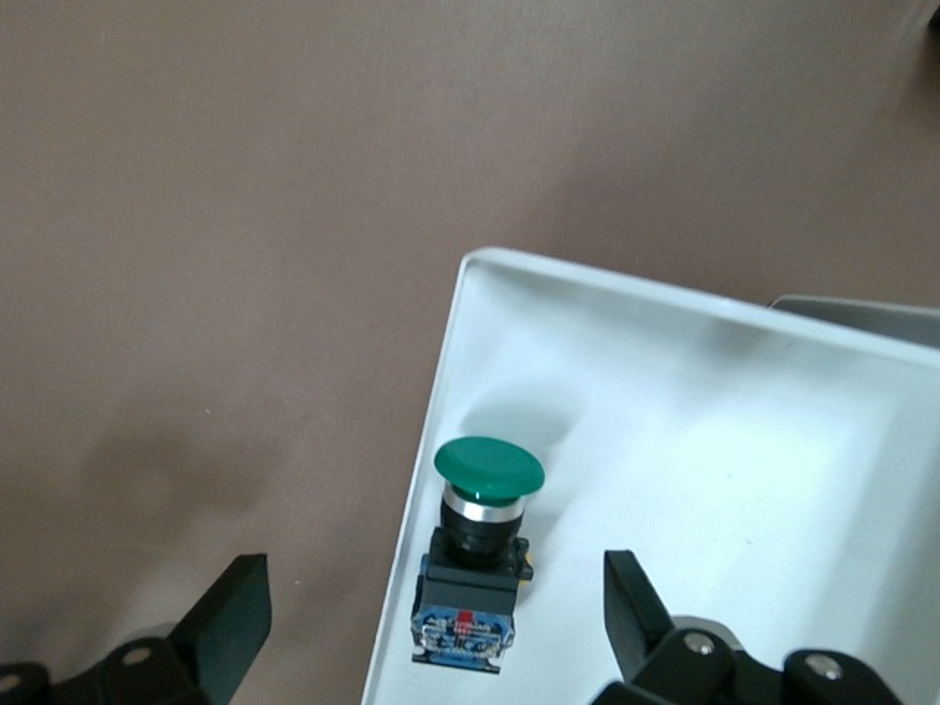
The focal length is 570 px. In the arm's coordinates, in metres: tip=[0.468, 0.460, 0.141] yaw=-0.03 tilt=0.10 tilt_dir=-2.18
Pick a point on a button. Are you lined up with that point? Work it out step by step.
Button: pixel (478, 551)
Where the gripper would land: (442, 526)
Gap right in the image ≈ 0.012 m
Gap up in the image ≈ -0.007 m
Image right, in the arm's axes = (cos(yaw), sin(yaw)) = (cos(-0.03), sin(-0.03)) = (1.000, -0.030)
Image up, in the arm's axes = (-sin(yaw), cos(yaw)) = (0.030, 1.000)
Move = gap right * image right + gap up * image up = 0.012 * (1.000, -0.030) + (-0.007) * (0.030, 1.000) = (0.012, -0.007) m
Goal = tip + move = (0.468, 0.460) + (0.012, -0.007) = (0.480, 0.453) m
Length of the move = sqrt(0.012^2 + (-0.007)^2) = 0.014 m
Lined up (within 0.02 m)? 0.014 < 0.02, so yes
